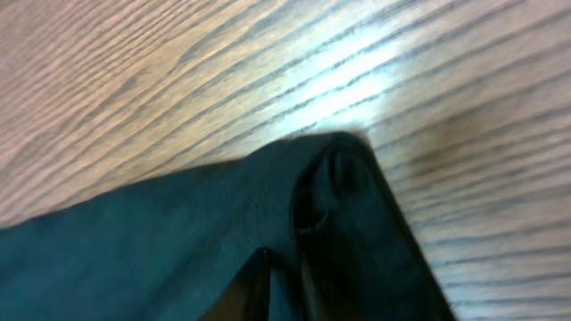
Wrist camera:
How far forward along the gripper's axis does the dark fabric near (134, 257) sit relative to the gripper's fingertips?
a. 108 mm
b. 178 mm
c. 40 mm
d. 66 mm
d.

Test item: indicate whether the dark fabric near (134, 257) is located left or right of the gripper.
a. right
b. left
b.

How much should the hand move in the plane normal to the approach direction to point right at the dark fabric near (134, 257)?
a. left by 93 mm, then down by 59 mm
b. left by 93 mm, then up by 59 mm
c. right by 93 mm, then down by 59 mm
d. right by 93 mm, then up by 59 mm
a.

